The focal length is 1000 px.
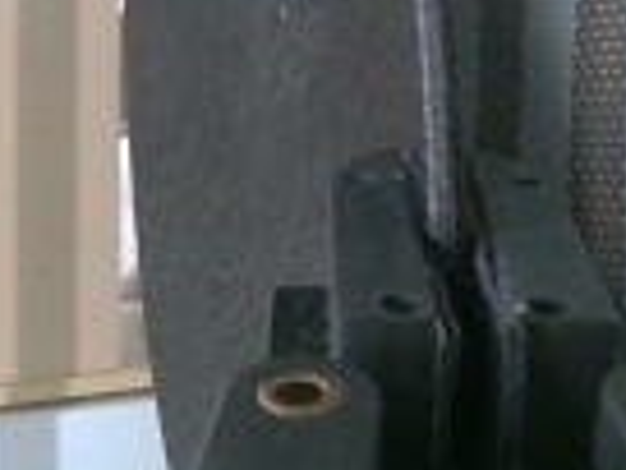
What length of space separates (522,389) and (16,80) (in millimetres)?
1231

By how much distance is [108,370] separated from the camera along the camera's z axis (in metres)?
1.316

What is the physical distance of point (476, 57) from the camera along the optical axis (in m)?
0.168

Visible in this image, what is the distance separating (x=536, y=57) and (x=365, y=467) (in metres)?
0.105

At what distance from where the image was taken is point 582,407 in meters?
0.076

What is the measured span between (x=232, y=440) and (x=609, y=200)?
3.61 inches

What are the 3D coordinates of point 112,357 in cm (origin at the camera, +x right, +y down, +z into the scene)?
(-26.0, 15.7, 131.7)

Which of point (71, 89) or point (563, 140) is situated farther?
point (71, 89)

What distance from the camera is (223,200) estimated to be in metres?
0.214

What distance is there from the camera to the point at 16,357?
1.256 meters

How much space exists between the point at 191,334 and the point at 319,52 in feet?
0.304

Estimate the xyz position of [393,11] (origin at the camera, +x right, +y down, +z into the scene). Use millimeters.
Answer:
(11, -30, 131)

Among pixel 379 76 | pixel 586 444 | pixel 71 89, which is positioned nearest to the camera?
pixel 586 444

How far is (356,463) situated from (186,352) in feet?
0.592

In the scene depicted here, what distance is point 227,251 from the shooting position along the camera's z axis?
0.706ft

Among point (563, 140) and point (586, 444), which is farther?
point (563, 140)

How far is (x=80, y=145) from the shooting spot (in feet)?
4.180

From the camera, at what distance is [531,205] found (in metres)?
0.097

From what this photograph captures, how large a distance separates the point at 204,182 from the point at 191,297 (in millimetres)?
29

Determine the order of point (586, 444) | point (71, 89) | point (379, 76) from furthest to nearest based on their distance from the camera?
1. point (71, 89)
2. point (379, 76)
3. point (586, 444)

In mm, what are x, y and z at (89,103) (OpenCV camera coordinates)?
(-285, -169, 1277)

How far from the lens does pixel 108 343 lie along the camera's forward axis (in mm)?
1314
